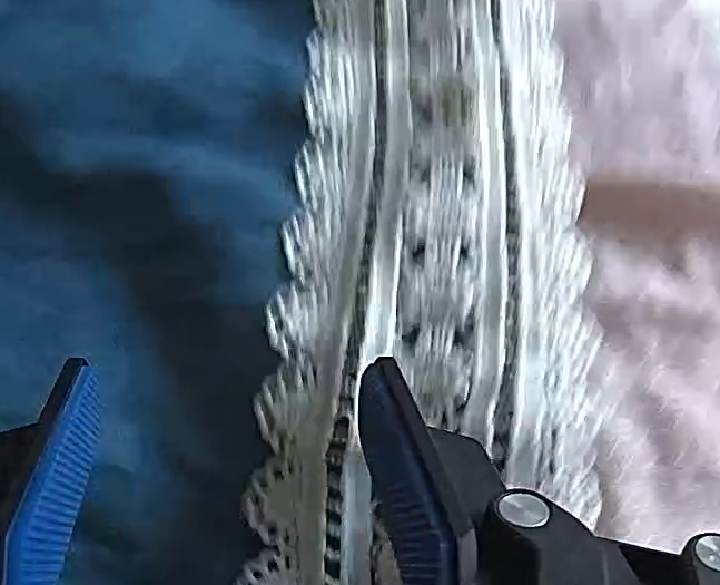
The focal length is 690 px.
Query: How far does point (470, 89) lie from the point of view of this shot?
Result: 6.4 in
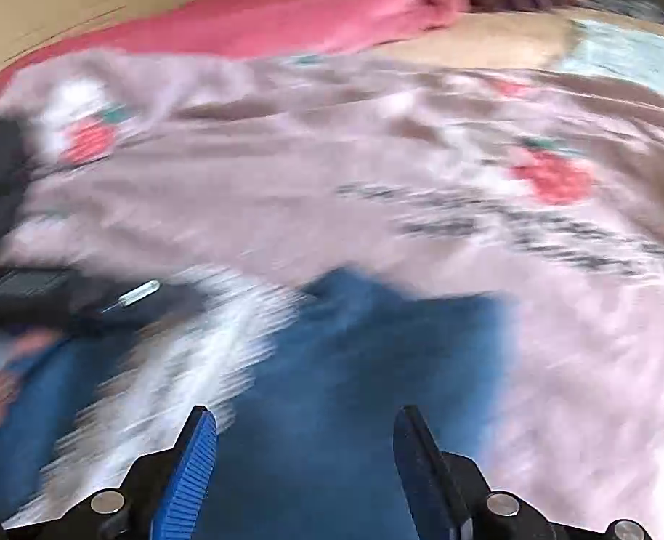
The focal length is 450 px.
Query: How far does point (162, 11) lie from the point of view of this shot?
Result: 88.1 in
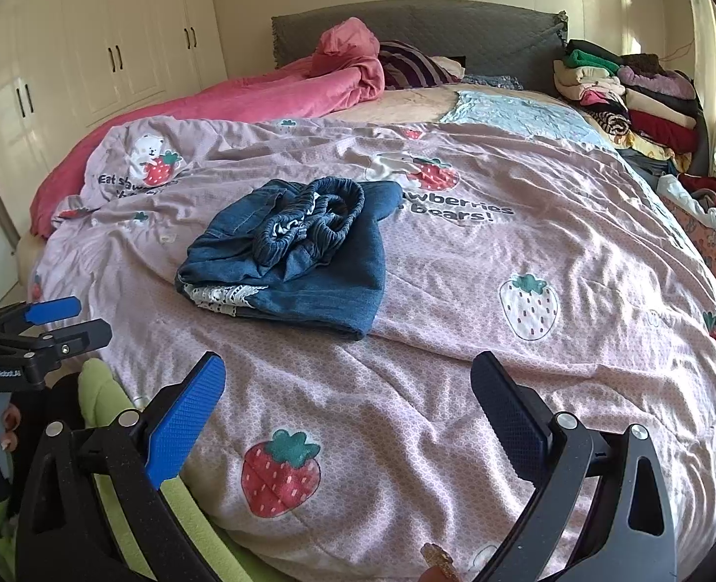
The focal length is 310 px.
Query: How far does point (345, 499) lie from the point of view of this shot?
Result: 6.2 in
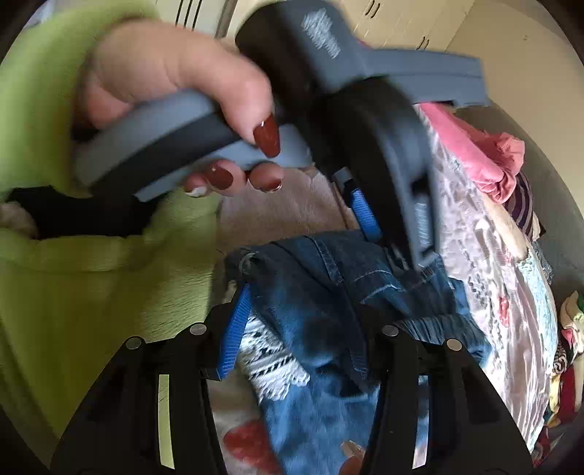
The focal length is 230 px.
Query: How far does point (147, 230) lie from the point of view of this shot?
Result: 5.1 in
